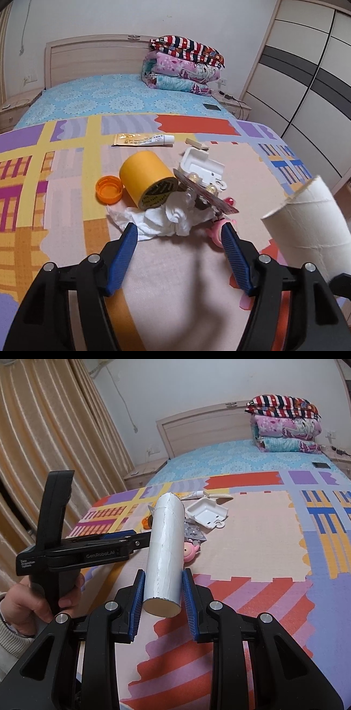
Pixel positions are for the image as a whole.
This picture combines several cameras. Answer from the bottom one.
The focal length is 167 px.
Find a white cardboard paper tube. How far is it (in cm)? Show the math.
Position in the image: (165, 548)
Opposite edges: (148, 553), (183, 556)
Span in the image = sqrt((183 - 148)^2 + (556 - 553)^2) = 35 px
True span ≈ 2.6 cm
Depth = focal length * true span / span in the image = 167 * 2.6 / 35 = 12.4 cm
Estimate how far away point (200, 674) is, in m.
0.101
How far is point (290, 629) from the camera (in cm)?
9.5
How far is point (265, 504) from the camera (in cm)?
21.1
